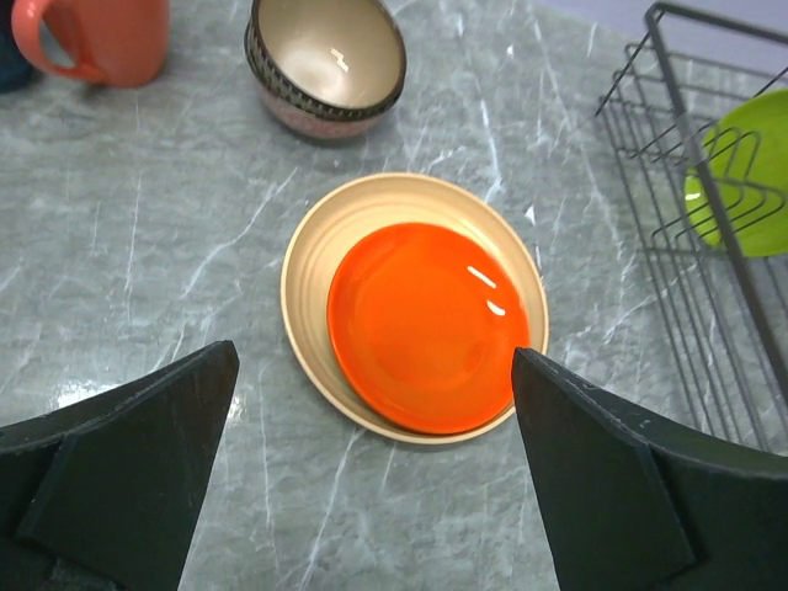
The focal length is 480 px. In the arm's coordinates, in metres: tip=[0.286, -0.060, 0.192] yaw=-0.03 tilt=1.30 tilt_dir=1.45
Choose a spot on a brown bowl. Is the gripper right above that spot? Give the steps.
Brown bowl: pixel (335, 52)
Spot straight below the gripper: (290, 431)
Gap right in the picture ≈ 0.000 m
Gap up in the picture ≈ 0.282 m
Picture right, in the arm's axes = (cos(yaw), sin(yaw)) = (cos(-0.03), sin(-0.03)) = (1.000, -0.030)
Picture up, in the arm's axes = (-sin(yaw), cos(yaw)) = (0.030, 1.000)
Move = gap right × picture right + gap up × picture up = 0.000 × (1.000, -0.030) + 0.282 × (0.030, 1.000) = (0.008, 0.282) m
Target = tip + move = (0.286, -0.060) + (0.008, 0.282) = (0.294, 0.222) m
Distance to move = √(0.008² + 0.282²) = 0.282 m
Lined up (within 0.02 m)? 0.282 ≥ 0.02, so no
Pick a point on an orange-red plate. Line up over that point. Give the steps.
Orange-red plate: pixel (427, 323)
Spot straight below the gripper: (290, 431)
Gap right in the picture ≈ 0.087 m
Gap up in the picture ≈ 0.078 m
Picture right, in the arm's axes = (cos(yaw), sin(yaw)) = (cos(-0.03), sin(-0.03)) = (1.000, -0.030)
Picture up, in the arm's axes = (-sin(yaw), cos(yaw)) = (0.030, 1.000)
Move = gap right × picture right + gap up × picture up = 0.087 × (1.000, -0.030) + 0.078 × (0.030, 1.000) = (0.089, 0.075) m
Target = tip + move = (0.286, -0.060) + (0.089, 0.075) = (0.375, 0.015) m
Distance to move = √(0.089² + 0.075²) = 0.116 m
Already lined up (within 0.02 m)? 0.116 ≥ 0.02, so no
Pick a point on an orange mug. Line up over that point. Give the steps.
Orange mug: pixel (113, 40)
Spot straight below the gripper: (290, 431)
Gap right in the picture ≈ -0.143 m
Gap up in the picture ≈ 0.225 m
Picture right, in the arm's axes = (cos(yaw), sin(yaw)) = (cos(-0.03), sin(-0.03)) = (1.000, -0.030)
Picture up, in the arm's axes = (-sin(yaw), cos(yaw)) = (0.030, 1.000)
Move = gap right × picture right + gap up × picture up = -0.143 × (1.000, -0.030) + 0.225 × (0.030, 1.000) = (-0.136, 0.229) m
Target = tip + move = (0.286, -0.060) + (-0.136, 0.229) = (0.150, 0.169) m
Distance to move = √((-0.136)² + 0.229²) = 0.266 m
Already lined up (within 0.02 m)? 0.266 ≥ 0.02, so no
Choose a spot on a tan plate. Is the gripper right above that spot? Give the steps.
Tan plate: pixel (367, 203)
Spot straight below the gripper: (290, 431)
Gap right in the picture ≈ 0.038 m
Gap up in the picture ≈ 0.167 m
Picture right, in the arm's axes = (cos(yaw), sin(yaw)) = (cos(-0.03), sin(-0.03)) = (1.000, -0.030)
Picture up, in the arm's axes = (-sin(yaw), cos(yaw)) = (0.030, 1.000)
Move = gap right × picture right + gap up × picture up = 0.038 × (1.000, -0.030) + 0.167 × (0.030, 1.000) = (0.043, 0.166) m
Target = tip + move = (0.286, -0.060) + (0.043, 0.166) = (0.329, 0.106) m
Distance to move = √(0.043² + 0.166²) = 0.171 m
Lined up (within 0.02 m)? 0.171 ≥ 0.02, so no
